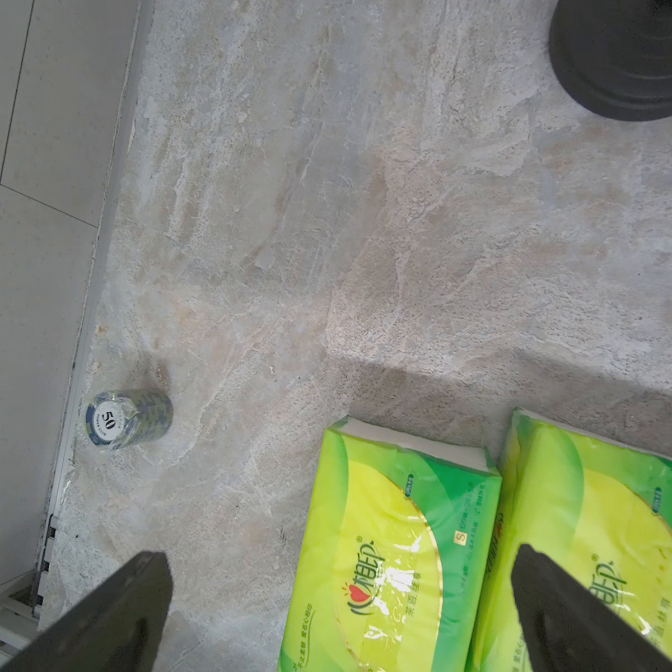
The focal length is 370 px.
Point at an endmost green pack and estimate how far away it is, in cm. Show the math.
Location: (385, 598)
Edge pixels: (303, 542), (482, 578)
Size in pixels = sqrt((482 - 303)**2 + (578 - 542)**2) = 183 px
Real size ~ 9.1 cm
Depth = focal length * real size / size in pixels = 370 * 9.1 / 183 = 18.4 cm
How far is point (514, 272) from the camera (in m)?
0.24
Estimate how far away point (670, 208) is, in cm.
22.7
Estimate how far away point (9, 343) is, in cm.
31.4
